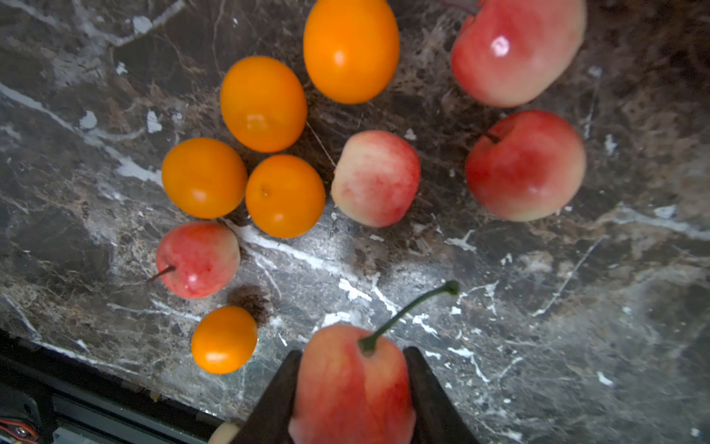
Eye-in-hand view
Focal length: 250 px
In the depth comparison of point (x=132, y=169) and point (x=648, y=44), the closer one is point (x=648, y=44).
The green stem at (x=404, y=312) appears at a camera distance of 11 cm.
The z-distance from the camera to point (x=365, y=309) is 14 cm.
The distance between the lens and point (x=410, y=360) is 9 cm.
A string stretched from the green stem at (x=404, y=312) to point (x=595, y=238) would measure 9 cm.
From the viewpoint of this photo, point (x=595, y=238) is 11 cm away.
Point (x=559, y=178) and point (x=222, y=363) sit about 16 cm from each other.
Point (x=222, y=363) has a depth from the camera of 13 cm.
